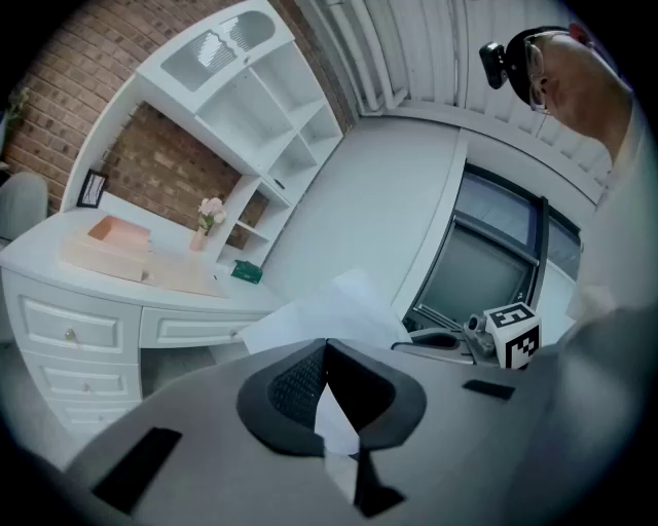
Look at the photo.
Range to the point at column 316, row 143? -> 102.1 centimeters
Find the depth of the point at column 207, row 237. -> 77.8 centimeters
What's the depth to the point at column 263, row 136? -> 77.1 centimeters
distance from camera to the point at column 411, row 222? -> 97.9 centimeters
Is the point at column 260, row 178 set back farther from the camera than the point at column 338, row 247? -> no
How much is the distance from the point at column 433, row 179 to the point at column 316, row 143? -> 94.2 centimeters
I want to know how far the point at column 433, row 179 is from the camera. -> 97.3 centimeters
